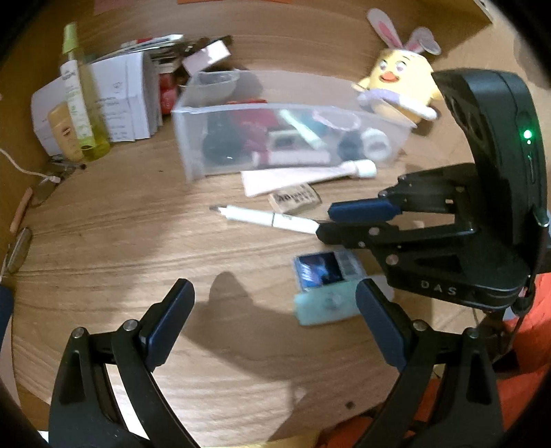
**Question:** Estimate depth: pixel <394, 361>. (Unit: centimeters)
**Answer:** ~5.8 cm.

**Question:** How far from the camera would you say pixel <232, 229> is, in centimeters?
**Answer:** ~16.7 cm.

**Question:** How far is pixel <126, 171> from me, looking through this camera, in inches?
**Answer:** ~7.9 in.

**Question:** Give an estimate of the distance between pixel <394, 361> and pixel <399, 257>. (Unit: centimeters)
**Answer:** ~5.3 cm.

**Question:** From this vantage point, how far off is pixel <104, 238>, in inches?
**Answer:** ~5.7 in.

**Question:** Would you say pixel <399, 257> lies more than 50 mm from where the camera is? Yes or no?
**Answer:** Yes.

